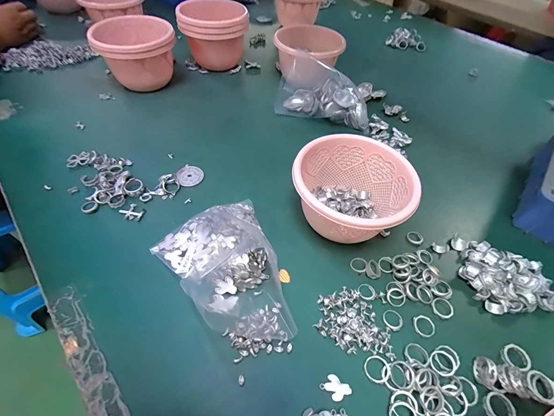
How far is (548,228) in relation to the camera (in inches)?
14.49

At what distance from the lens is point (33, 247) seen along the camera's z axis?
1.144 ft

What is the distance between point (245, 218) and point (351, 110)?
30.8 centimetres

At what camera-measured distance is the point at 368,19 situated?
895 mm

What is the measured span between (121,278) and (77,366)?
0.305ft

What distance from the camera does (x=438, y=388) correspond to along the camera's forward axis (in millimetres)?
258

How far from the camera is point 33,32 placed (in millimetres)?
662

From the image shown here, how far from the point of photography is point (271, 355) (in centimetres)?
28.2

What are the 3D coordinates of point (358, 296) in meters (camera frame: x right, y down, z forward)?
(0.096, 0.104, 0.320)

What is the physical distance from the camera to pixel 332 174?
16.42 inches

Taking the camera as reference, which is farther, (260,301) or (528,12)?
(528,12)

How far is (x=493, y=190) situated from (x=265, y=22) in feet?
2.550

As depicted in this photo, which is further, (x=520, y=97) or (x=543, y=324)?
(x=520, y=97)

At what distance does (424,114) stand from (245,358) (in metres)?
0.568

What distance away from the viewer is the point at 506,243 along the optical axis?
0.389 meters

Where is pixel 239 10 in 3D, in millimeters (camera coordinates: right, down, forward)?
(-86, -449, 620)

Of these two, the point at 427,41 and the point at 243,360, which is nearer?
the point at 243,360

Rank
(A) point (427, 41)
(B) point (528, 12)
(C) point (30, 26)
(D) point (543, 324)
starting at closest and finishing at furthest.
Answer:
(D) point (543, 324) → (C) point (30, 26) → (A) point (427, 41) → (B) point (528, 12)

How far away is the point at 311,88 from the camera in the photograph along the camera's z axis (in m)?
0.579

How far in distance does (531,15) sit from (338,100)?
1.746 meters

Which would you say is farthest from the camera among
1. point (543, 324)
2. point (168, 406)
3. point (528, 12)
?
point (528, 12)

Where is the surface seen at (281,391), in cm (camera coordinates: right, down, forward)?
(0.4, 17.7, 26.3)

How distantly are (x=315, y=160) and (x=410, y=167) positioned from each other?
0.402ft
